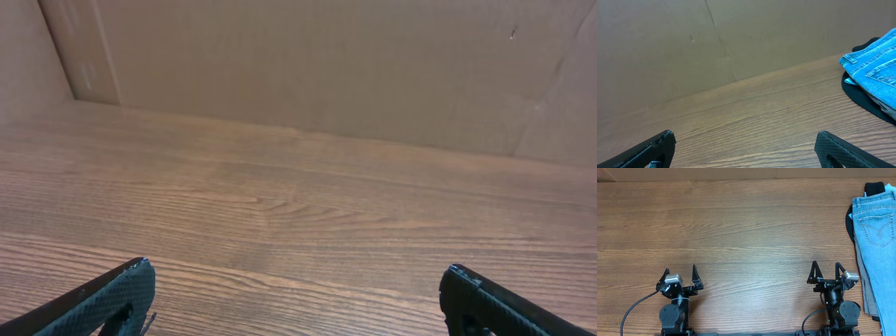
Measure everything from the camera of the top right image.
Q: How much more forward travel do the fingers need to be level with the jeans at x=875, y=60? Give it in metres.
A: About 0.272 m, forward only.
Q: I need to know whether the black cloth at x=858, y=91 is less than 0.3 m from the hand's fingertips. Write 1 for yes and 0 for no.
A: 0
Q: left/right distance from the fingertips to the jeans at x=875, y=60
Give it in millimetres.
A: Best guess: 303 mm to the right.
